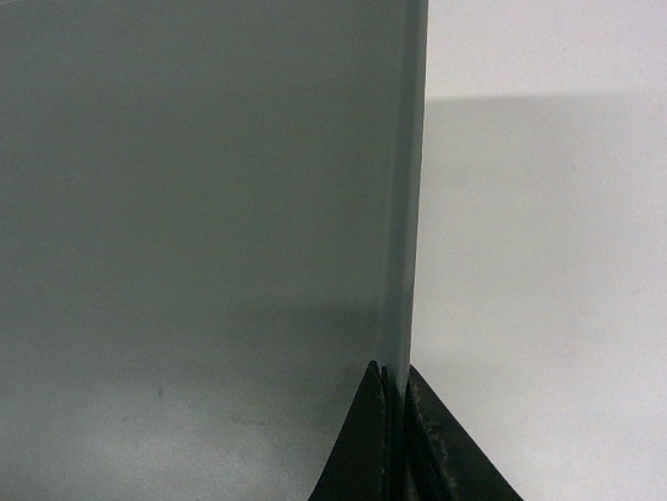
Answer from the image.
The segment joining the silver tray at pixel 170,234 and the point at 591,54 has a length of 30 cm.
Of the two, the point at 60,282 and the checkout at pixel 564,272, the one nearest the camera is the point at 60,282.
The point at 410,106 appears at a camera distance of 13 cm.
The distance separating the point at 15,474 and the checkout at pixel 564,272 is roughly 24 cm.
